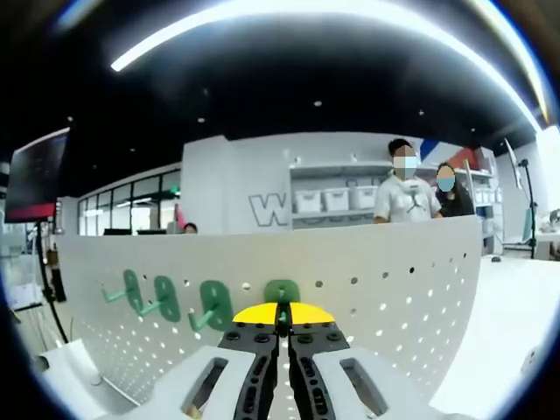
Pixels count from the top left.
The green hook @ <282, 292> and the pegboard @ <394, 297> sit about 9 centimeters from each other.
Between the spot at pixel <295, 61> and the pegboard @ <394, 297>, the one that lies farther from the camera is the spot at pixel <295, 61>.
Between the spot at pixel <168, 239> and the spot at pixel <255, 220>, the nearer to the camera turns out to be the spot at pixel <168, 239>.
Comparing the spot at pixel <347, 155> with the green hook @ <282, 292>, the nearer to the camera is the green hook @ <282, 292>.
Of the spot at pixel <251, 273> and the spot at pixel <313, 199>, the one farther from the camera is the spot at pixel <313, 199>.
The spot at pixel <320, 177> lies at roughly 252 centimeters from the camera.
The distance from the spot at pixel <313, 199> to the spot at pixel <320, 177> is 64 centimeters.
